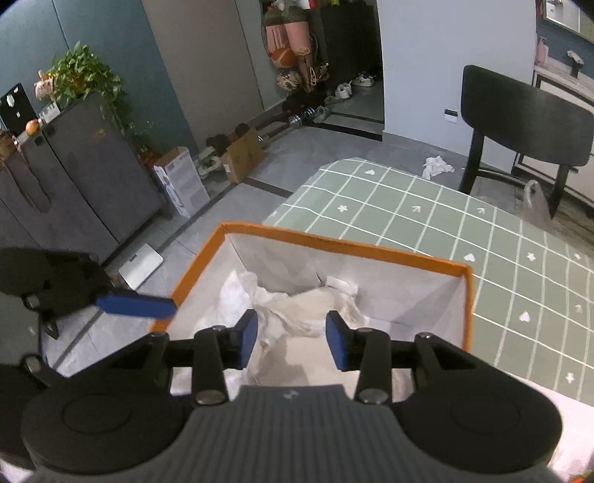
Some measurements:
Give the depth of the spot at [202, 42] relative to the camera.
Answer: About 1.58 m.
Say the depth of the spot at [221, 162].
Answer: Maybe 1.82 m.
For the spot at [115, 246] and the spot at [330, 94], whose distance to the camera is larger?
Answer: The spot at [330, 94], I'd say.
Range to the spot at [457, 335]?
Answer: Approximately 0.16 m.
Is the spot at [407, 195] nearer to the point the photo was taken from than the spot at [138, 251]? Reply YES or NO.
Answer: YES
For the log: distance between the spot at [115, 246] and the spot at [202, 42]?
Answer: Looks like 1.60 m.
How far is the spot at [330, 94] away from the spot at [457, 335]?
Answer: Close to 2.84 m.
